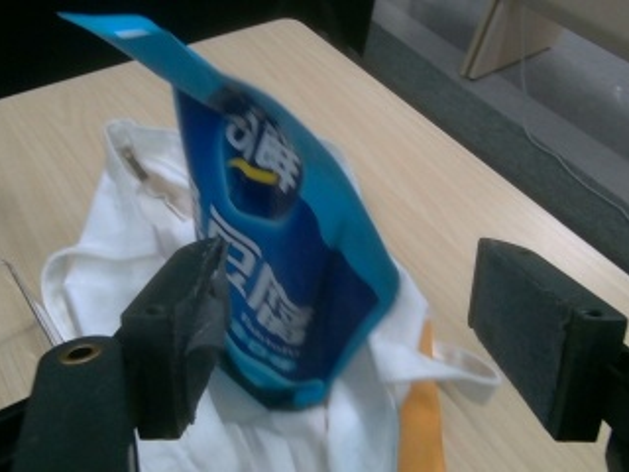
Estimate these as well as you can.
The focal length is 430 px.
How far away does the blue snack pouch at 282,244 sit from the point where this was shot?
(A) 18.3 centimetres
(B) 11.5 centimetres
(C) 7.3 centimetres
A
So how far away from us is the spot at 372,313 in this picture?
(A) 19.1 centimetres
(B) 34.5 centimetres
A
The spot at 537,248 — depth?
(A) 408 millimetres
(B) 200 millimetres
A
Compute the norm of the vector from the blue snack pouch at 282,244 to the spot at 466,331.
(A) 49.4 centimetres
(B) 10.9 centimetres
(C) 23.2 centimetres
C
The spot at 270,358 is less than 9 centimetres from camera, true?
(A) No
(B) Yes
A
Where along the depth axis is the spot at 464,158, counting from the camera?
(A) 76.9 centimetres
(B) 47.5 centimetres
B
